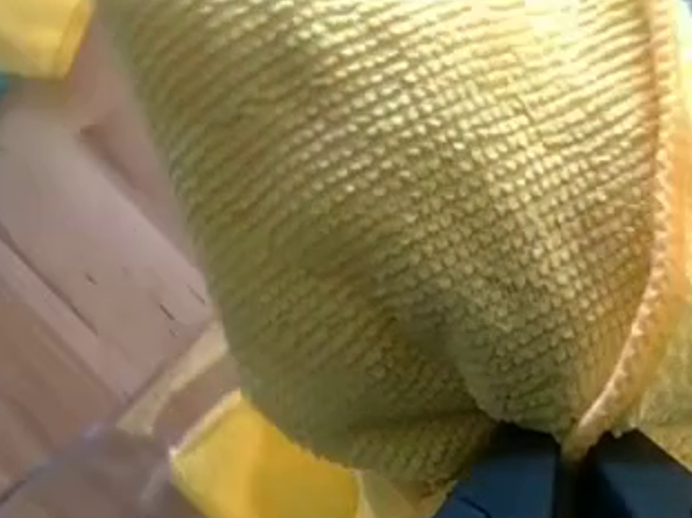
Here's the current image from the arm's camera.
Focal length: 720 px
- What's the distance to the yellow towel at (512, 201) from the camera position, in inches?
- Maybe 3.4in.
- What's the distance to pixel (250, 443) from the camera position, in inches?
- Maybe 10.6in.
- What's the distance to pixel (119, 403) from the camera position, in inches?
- Maybe 12.2in.
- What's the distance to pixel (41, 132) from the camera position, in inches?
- Maybe 13.2in.
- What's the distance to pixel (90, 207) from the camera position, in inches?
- Maybe 12.9in.
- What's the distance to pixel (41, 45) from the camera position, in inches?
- Maybe 11.9in.
